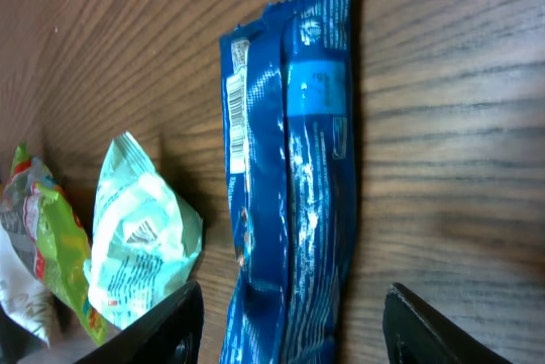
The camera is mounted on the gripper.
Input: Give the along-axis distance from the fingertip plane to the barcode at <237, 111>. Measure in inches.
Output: 1.8
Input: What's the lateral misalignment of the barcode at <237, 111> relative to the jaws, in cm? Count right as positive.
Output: -2.0
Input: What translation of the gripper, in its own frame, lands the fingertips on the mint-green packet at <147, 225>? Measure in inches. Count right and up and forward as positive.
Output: [-3.0, -0.8, 2.8]
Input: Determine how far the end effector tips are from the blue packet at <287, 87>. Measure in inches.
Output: 2.6
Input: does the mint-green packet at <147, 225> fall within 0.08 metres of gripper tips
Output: no
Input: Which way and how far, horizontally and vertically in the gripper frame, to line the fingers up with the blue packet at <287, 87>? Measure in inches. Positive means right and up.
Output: [-0.1, 2.1]
